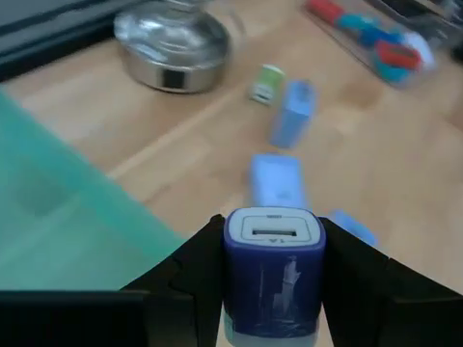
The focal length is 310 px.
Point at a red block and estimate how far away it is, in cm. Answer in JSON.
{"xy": [399, 56], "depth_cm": 44.6}
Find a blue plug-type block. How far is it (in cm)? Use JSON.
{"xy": [298, 107], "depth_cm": 30.0}
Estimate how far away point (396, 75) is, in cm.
45.1
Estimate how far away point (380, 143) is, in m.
0.39
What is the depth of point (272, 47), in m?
0.44
